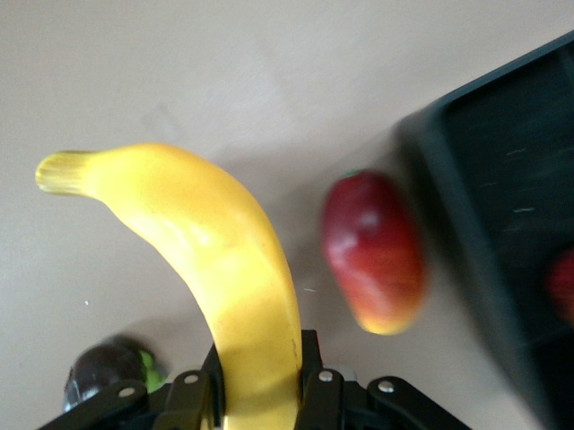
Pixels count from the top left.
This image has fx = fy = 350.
What distance is the banana at column 215, row 269 from the camera at?
(A) 19.6 centimeters
(B) 6.9 centimeters
(C) 11.6 centimeters
(C) 11.6 centimeters
What distance is the dark fruit at column 108, row 370 from the camera at?
(A) 26.1 centimeters
(B) 15.8 centimeters
(A) 26.1 centimeters
What distance is the surface at column 58, row 227 from the camera at?
(A) 15.8 centimeters
(B) 27.7 centimeters
(B) 27.7 centimeters
What distance is the surface at column 7, row 261 from the camera at?
(A) 7.9 centimeters
(B) 15.0 centimeters
(C) 28.5 centimeters
(C) 28.5 centimeters
What distance is the surface at column 380, row 343 from the camera at?
(A) 29.7 centimeters
(B) 14.0 centimeters
(C) 6.6 centimeters
(A) 29.7 centimeters
What distance is the surface at column 52, row 134 from the camera at?
(A) 44.2 centimeters
(B) 26.0 centimeters
(C) 15.3 centimeters
(B) 26.0 centimeters
Between the surface at column 529, row 90 and the dark fruit at column 108, row 370, how far is it?
(A) 37.2 centimeters
(B) 23.6 centimeters
(A) 37.2 centimeters
Depth-wise, the surface at column 346, row 188 or the surface at column 277, row 227: which comes first?
(A) the surface at column 346, row 188
(B) the surface at column 277, row 227
(A) the surface at column 346, row 188
